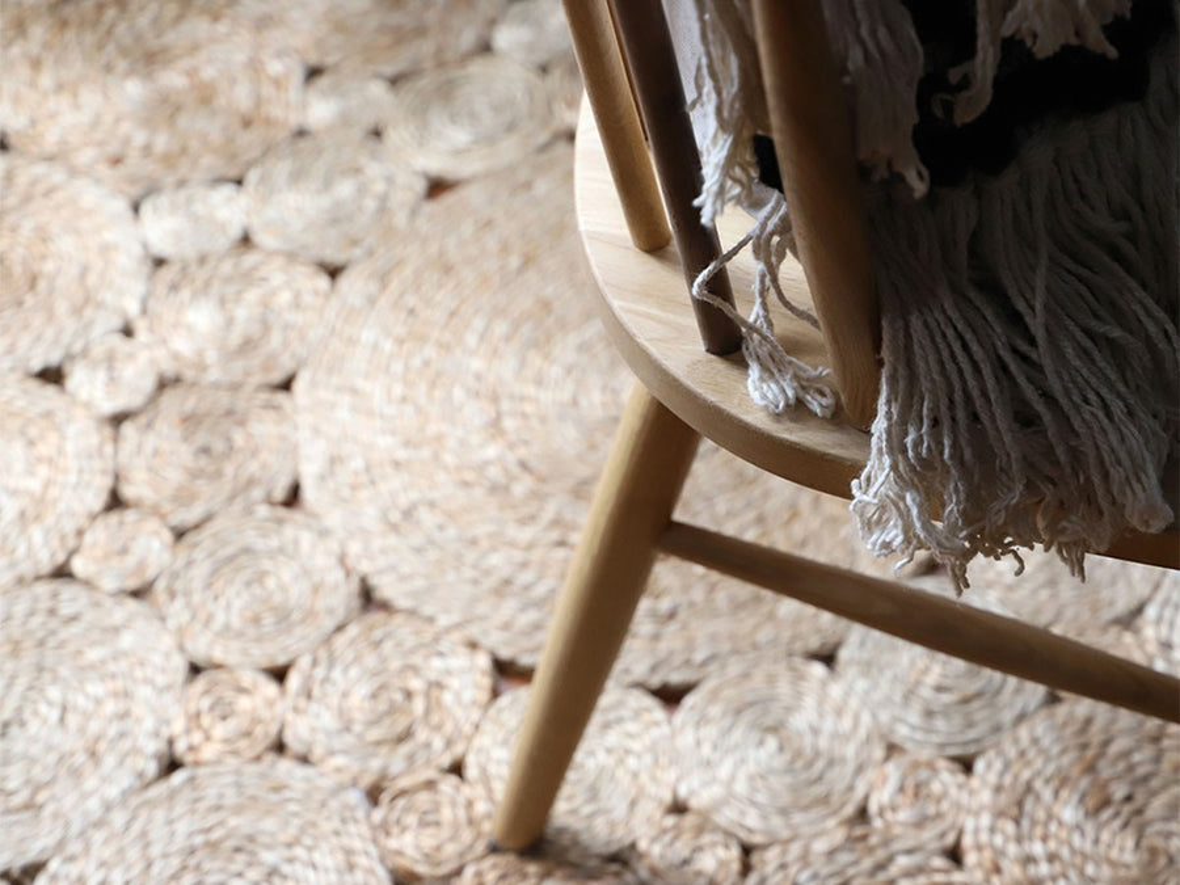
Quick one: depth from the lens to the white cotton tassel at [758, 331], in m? Maybe 1.195 m.
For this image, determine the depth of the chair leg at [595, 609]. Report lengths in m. I'd say 1.463 m.
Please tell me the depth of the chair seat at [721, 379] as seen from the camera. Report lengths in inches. The depth is 48.7 in.
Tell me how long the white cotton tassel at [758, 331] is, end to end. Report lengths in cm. close to 12.5 cm
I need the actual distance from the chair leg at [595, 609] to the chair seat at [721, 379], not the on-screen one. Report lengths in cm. approx 28.1 cm
